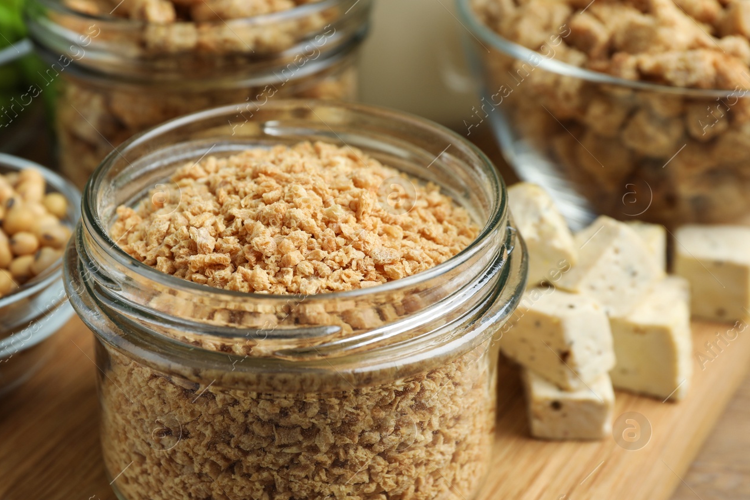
How wide is the tofu cube at <655, 343>, for grasping purposes, in cm?
=> 1.9 cm
Okay, and how long is the glass jar rim at <297, 318>, in cm?
=> 8.9 cm
Estimate the camera's range to the tofu cube at <655, 343>. Report lengths in cm.
=> 34.6 cm
